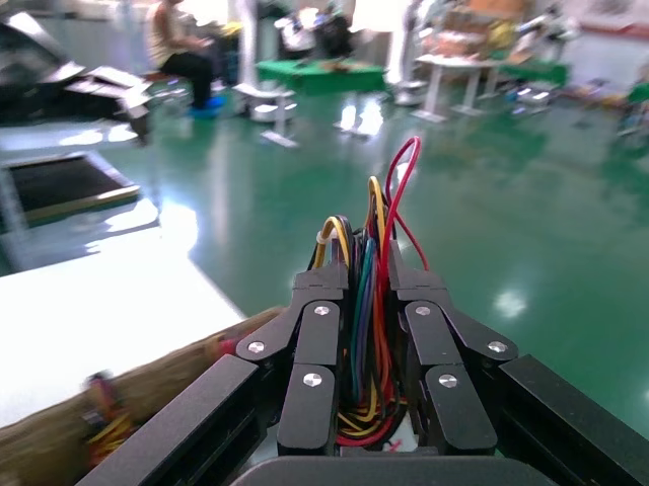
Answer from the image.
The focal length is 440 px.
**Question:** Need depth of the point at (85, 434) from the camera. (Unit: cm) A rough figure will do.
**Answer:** 40

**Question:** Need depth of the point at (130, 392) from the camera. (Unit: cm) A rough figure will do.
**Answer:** 42

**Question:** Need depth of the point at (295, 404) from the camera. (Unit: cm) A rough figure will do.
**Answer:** 8

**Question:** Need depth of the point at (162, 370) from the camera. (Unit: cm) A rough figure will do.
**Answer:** 44

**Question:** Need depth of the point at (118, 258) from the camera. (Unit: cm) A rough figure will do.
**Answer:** 100

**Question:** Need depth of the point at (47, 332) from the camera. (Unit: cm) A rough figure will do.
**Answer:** 80

